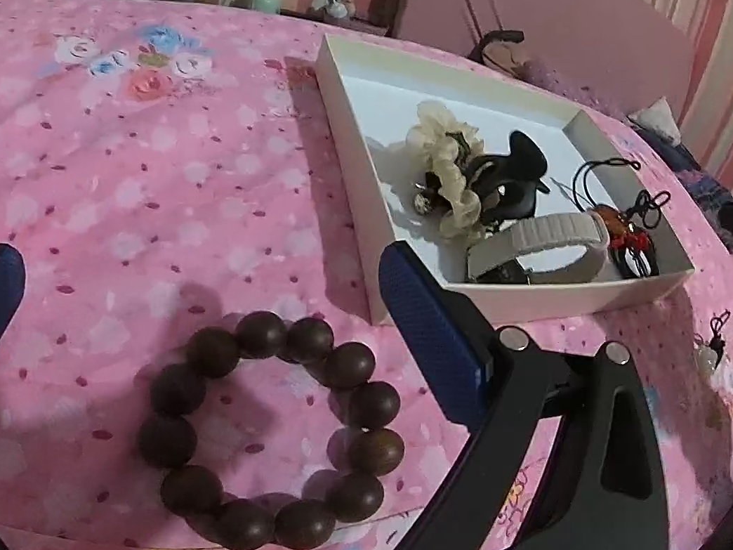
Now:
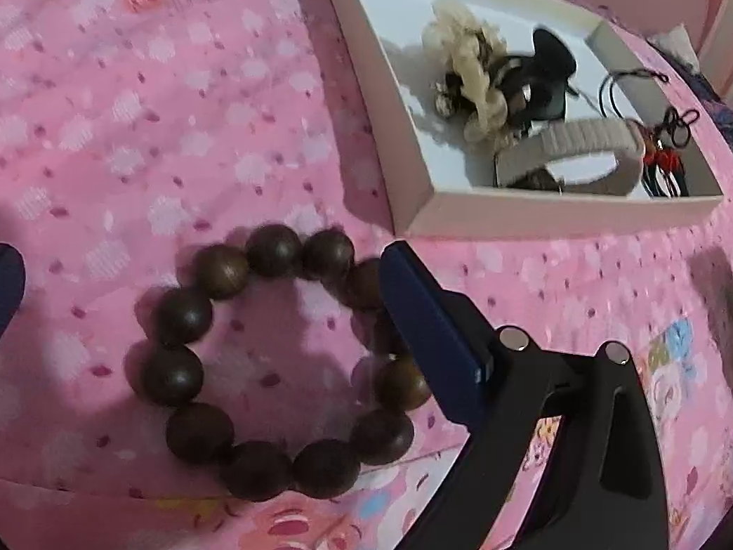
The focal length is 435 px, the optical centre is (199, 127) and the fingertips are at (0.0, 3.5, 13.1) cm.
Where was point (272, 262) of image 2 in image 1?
[260, 345]
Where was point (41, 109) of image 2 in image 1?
[50, 189]
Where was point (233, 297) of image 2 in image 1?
[223, 375]
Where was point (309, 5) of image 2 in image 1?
[301, 101]
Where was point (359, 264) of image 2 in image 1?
[337, 348]
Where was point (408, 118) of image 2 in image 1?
[387, 215]
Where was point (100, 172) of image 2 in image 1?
[104, 254]
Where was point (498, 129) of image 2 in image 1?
[472, 225]
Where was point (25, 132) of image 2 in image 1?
[35, 210]
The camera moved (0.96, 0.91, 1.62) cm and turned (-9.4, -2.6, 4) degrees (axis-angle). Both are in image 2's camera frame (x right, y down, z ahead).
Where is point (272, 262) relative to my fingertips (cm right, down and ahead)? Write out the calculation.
Same point in image 1: (260, 345)
Lens distortion: too large to triangulate
Depth ~ 13.6 cm
Right of the camera ~ 2.4 cm
Down from the camera ~ 4.4 cm
Offset = (right, down, depth) - fingertips = (2.4, 4.4, 13.6) - (0.0, 3.5, 13.1) = (2.4, 0.9, 0.5) cm
Between the fingers? maybe
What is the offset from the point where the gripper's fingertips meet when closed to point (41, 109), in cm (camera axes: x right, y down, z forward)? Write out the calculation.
Same point in image 1: (50, 189)
Lens distortion: small
Corrected for the turn = (50, 189) rotated by (9.4, 2.6, -4) degrees = (75, 126)
Shift in x = 75 - 41 = 34 px
Pixels from centre = 75 - 199 = -124 px
Depth = (focal length * move right - pixels from centre * move ahead) / shift = (435 * 0.96 - (-124) * 1.62) / 34 = (417.6 - (-200.88)) / 34 = 618.48 / 34 = 18.2 cm
Right of the camera ~ -6.9 cm
Down from the camera ~ -0.8 cm
Offset = (right, down, depth) - fingertips = (-6.9, -0.8, 18.2) - (0.0, 3.5, 13.1) = (-6.9, -4.3, 5.1) cm
Between the fingers? no
